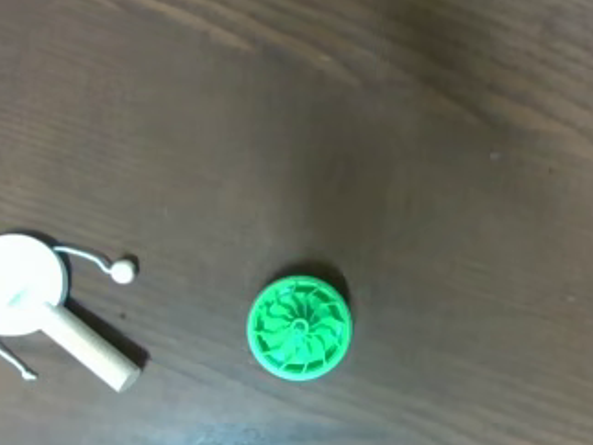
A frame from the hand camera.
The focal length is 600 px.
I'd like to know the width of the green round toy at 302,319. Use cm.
About 5.1 centimeters, judging by the image.
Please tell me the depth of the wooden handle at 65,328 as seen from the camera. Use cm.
The camera is 29.4 centimeters from the wooden handle at 65,328.
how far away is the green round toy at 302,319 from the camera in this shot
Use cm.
Roughly 29.7 centimeters from the viewpoint.
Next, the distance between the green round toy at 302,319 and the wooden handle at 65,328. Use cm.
The distance is about 11.7 centimeters.
